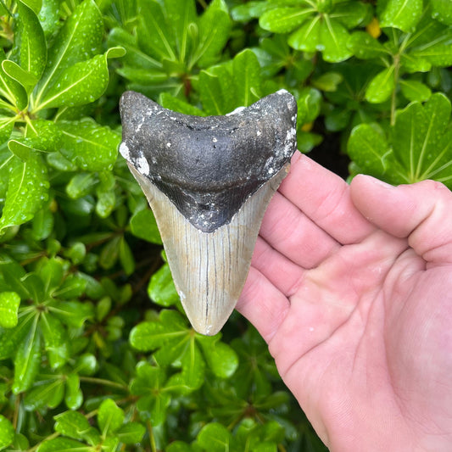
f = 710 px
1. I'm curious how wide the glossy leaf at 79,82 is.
2.3 centimetres
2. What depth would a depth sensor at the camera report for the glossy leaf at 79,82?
40.3 centimetres
